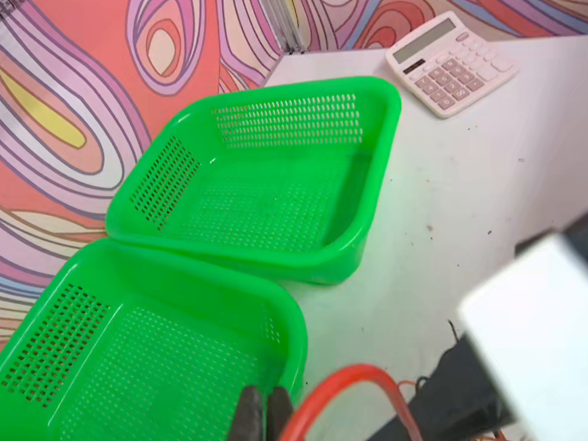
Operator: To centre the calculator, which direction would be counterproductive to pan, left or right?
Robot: Left
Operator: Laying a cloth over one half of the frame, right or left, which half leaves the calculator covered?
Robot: Right
